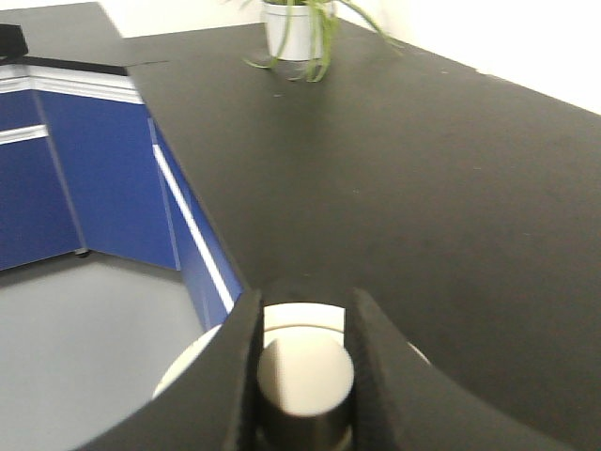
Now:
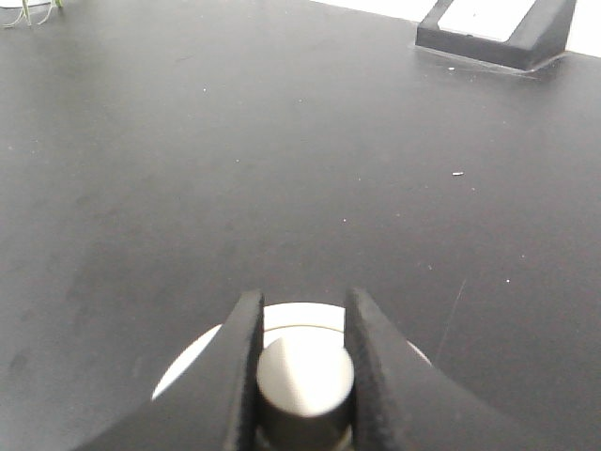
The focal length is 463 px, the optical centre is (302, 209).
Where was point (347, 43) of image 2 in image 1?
[587, 148]
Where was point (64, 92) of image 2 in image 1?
[370, 154]
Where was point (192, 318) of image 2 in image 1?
[539, 343]
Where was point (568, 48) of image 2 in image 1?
out of view
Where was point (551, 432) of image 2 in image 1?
out of view
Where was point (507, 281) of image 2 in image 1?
out of view
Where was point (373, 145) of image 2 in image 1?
out of view
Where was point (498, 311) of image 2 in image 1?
out of view
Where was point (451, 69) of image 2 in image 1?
out of view
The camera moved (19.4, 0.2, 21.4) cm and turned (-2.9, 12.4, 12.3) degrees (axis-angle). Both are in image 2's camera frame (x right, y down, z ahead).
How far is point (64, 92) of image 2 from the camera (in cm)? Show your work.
Match in image 1: (370, 154)
Lens distortion: small
With the camera's turn undone = (370, 154) rotated by (2.9, -12.4, -12.3) degrees = (254, 128)
Disparity in x = 254 − 64 = 190 px
Pixels from centre = 254 − 302 = -48 px
Depth = (focal length × move right − pixels from centre × move ahead) ÷ disparity = (463 × 19.4 − (-48) × 21.4) ÷ 190 = (8982.2 − (-1027.2)) ÷ 190 = 10009.4 ÷ 190 = 52.7 cm
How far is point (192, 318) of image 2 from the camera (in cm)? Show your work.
Match in image 1: (539, 343)
Lens distortion: small
With the camera's turn undone = (539, 343) rotated by (2.9, -12.4, -12.3) degrees = (440, 270)
Disparity in x = 440 − 192 = 248 px
Pixels from centre = 440 − 302 = 138 px
Depth = (focal length × move right − pixels from centre × move ahead) ÷ disparity = (463 × 19.4 − 138 × 21.4) ÷ 248 = (8982.2 − 2953.2) ÷ 248 = 6029 ÷ 248 = 24.3 cm
